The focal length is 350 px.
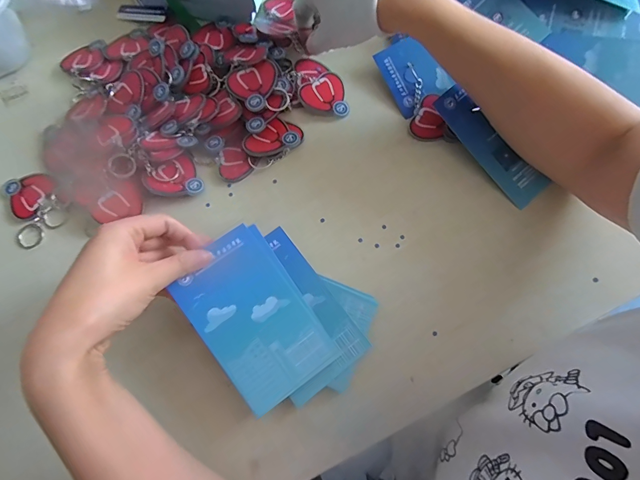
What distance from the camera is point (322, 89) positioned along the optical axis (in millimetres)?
377

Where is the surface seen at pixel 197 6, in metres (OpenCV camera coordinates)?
(-0.140, -0.268, 0.404)

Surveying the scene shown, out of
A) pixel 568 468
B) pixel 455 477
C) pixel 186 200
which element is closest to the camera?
pixel 568 468

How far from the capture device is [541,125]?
0.952 feet

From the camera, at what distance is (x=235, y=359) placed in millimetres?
278

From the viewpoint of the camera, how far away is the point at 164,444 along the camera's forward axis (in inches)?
9.17

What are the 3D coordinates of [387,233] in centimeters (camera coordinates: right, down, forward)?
(6.5, -0.7, 33.8)

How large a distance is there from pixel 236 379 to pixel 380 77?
0.334m

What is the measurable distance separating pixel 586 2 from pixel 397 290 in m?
0.347

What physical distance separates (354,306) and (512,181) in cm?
19.7

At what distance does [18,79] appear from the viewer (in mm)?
409

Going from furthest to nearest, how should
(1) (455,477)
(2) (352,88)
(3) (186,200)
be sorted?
(2) (352,88), (3) (186,200), (1) (455,477)

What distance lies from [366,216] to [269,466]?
0.231m

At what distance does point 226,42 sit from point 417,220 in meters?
0.292

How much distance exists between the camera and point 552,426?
0.217 m

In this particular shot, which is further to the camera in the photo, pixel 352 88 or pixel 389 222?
pixel 352 88

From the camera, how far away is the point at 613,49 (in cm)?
35.8

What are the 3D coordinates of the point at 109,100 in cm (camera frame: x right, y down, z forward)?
(-22.4, -14.8, 37.6)

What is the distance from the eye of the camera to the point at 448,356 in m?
0.305

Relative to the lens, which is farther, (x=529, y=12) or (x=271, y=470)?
(x=529, y=12)

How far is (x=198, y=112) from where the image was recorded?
1.178ft

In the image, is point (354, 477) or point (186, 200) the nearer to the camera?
point (186, 200)

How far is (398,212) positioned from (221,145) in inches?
7.56
